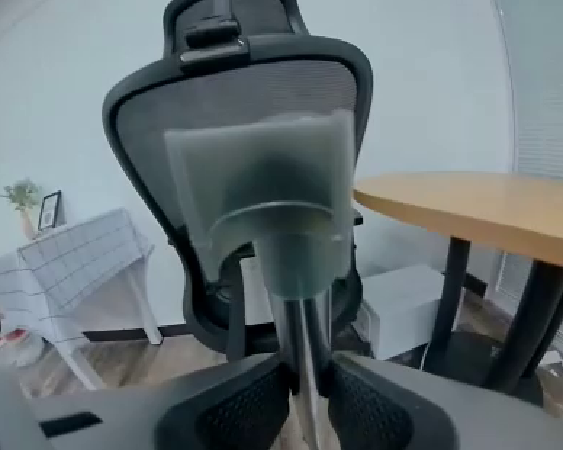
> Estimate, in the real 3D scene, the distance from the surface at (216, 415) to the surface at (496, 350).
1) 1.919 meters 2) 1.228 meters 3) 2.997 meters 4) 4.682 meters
2) 1.228 meters
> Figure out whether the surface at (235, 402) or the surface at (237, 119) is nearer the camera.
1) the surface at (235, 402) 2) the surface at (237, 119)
1) the surface at (235, 402)
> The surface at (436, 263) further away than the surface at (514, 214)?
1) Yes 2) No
1) Yes
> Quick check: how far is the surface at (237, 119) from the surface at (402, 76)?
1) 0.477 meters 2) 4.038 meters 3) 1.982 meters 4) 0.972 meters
4) 0.972 meters
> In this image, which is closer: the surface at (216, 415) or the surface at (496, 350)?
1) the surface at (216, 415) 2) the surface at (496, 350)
1) the surface at (216, 415)
